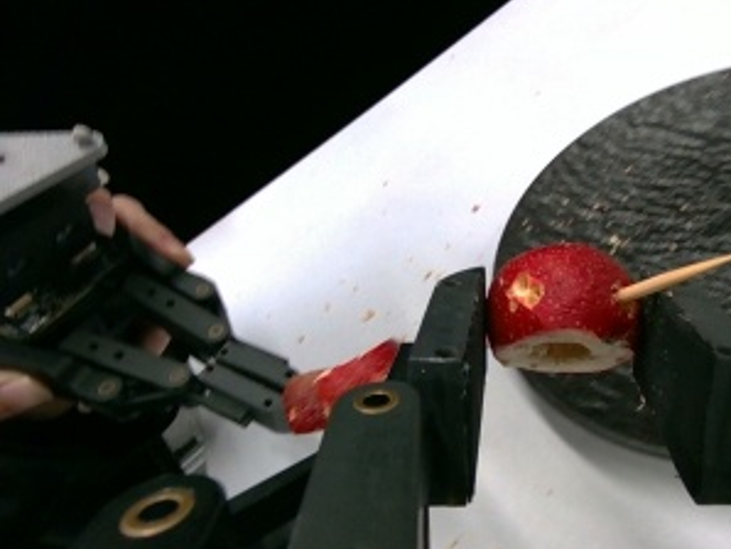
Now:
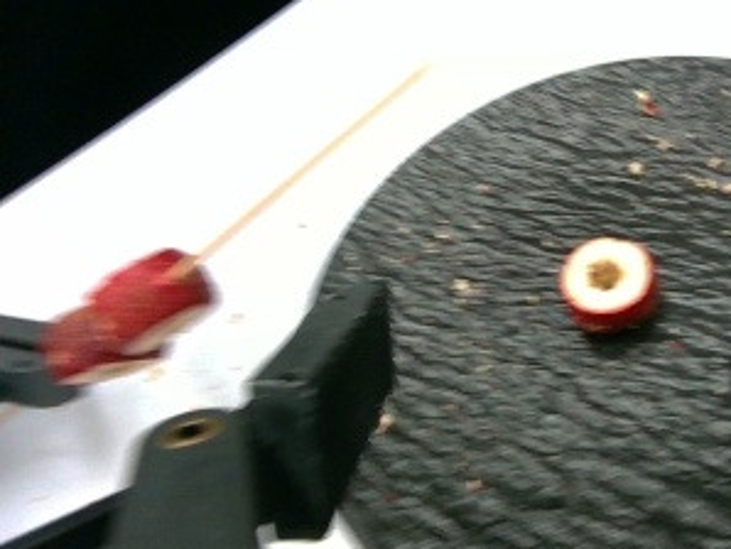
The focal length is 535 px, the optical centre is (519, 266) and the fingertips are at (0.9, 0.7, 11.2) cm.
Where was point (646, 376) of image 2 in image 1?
out of view
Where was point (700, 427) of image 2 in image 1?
out of view
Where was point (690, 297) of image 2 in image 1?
out of view
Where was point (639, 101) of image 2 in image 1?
out of view
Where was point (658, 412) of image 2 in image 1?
out of view
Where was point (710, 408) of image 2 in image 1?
out of view
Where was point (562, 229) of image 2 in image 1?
[696, 197]
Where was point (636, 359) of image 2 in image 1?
out of view
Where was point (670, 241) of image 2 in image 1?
out of view
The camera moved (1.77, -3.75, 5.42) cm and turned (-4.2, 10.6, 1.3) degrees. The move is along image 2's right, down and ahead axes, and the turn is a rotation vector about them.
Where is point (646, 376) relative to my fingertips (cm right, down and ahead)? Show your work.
Match in image 1: out of view, so can't triangulate
Estimated depth ~ 15.5 cm
Right of the camera = (x - centre x) * depth / focal length = (646 - 519) * 15.5 / 535 = 3.7 cm
Down from the camera = (y - centre y) * depth / focal length = (376 - 266) * 15.5 / 535 = 3.2 cm
From the fingertips = (right, down, depth) - fingertips = (3.7, 3.2, 15.5) - (0.9, 0.7, 11.2) = (2.8, 2.5, 4.3) cm
Would the fingertips close on that exact spot? no
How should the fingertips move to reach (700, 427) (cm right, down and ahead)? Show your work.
Match in image 1: out of view, so can't triangulate
Estimated depth ~ 14.0 cm
Right of the camera = (x - centre x) * depth / focal length = (700 - 519) * 14.0 / 535 = 4.7 cm
Down from the camera = (y - centre y) * depth / focal length = (427 - 266) * 14.0 / 535 = 4.2 cm
From the fingertips = (right, down, depth) - fingertips = (4.7, 4.2, 14.0) - (0.9, 0.7, 11.2) = (3.8, 3.5, 2.8) cm
Would the fingertips close on that exact spot? no
